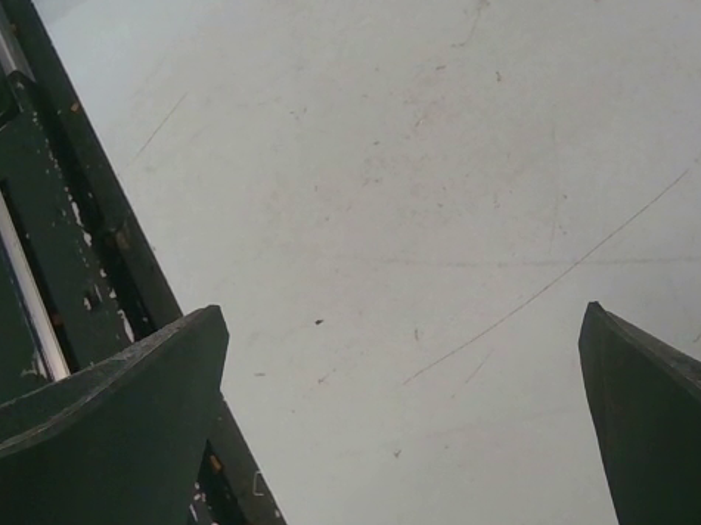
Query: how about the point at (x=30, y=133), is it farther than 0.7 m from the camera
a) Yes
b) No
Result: b
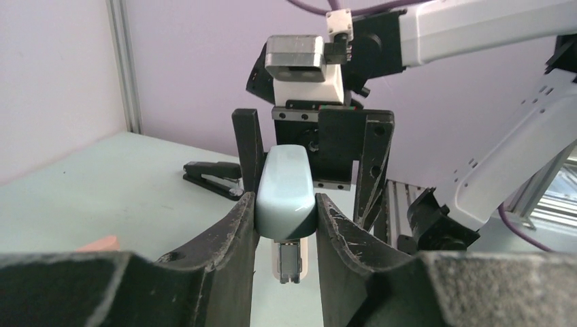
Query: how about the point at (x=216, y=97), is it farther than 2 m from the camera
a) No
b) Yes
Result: a
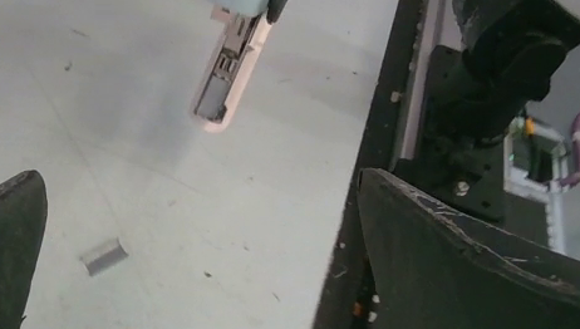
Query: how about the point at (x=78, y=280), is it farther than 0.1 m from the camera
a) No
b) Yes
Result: b
